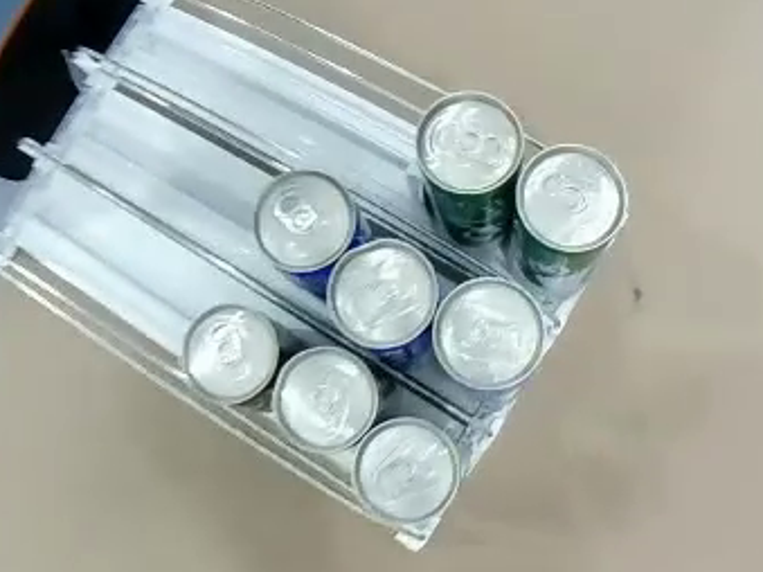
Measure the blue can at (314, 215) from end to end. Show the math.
True span ≈ 4.9 cm
Edge pixels: (277, 265), (338, 184)
Apparent span = √((338 − 277)² + (265 − 184)²) = 101 px
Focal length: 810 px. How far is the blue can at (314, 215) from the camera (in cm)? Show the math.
Depth = focal length × true span / apparent span = 810 × 4.9 / 101 = 39.3 cm
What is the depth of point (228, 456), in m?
0.53
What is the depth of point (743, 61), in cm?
46.6
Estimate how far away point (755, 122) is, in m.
0.46
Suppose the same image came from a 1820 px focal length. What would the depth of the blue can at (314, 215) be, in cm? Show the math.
Depth = focal length × true span / apparent span = 1820 × 4.9 / 101 = 88.3 cm
